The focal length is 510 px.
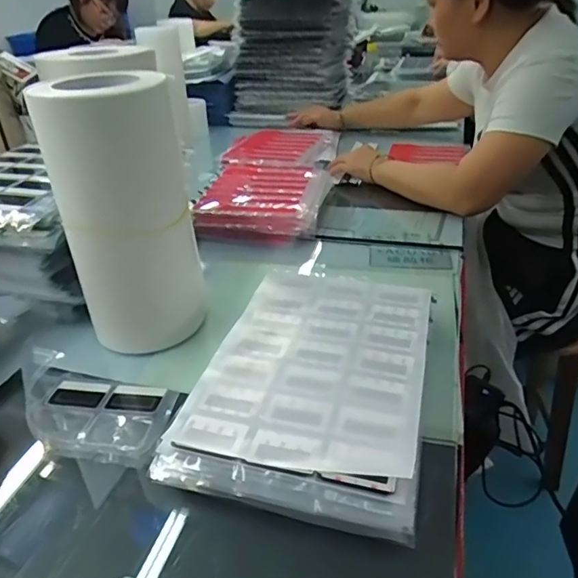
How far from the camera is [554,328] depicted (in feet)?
3.340

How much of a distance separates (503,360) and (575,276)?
8.38 inches

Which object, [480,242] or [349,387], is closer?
[349,387]

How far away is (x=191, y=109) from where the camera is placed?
1.290 m

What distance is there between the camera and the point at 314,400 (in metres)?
0.449

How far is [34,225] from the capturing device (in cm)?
55.1

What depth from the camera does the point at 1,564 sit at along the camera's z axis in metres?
0.372

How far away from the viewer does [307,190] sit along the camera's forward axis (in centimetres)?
87.5

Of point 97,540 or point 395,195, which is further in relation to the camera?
point 395,195

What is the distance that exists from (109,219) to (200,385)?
0.185 metres

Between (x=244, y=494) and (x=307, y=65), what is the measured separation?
1.286 m

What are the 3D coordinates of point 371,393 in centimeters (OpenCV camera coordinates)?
(7.3, 9.2, 45.2)

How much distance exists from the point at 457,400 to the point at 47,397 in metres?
0.411

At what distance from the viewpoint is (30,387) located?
514 millimetres

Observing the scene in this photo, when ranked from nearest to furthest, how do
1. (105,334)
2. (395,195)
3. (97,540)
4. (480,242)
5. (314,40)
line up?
(97,540) < (105,334) < (395,195) < (480,242) < (314,40)

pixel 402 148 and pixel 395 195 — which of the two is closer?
pixel 395 195

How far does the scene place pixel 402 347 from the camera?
505 millimetres

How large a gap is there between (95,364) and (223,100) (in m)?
1.064

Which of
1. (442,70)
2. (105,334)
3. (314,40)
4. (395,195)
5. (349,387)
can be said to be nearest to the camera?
(349,387)

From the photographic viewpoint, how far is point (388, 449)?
0.396 meters

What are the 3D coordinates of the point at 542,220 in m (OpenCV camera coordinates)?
(0.493, -0.133, 1.008)

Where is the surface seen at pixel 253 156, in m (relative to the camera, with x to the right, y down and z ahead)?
(-0.076, -0.285, 1.110)

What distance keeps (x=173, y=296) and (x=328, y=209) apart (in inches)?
17.15
